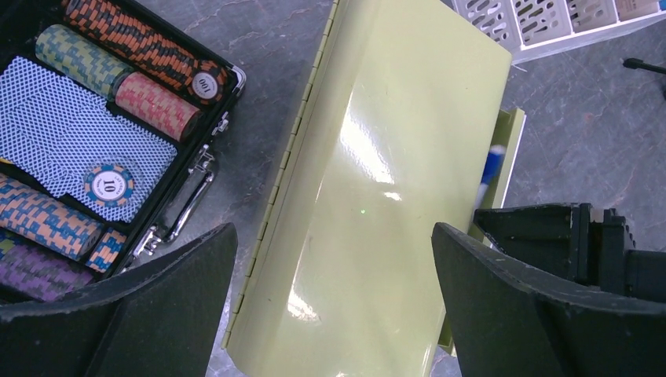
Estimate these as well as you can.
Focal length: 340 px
Tell me whether the case at (17, 41) sits left of the fingers. Return a boolean. -> true
How much reach is still needed along the approach axis to get level with the case at (17, 41)? Answer in centimeters. Use a full sentence. -> The gripper's remaining advance to be level with the case at (17, 41) is 22.3 cm.
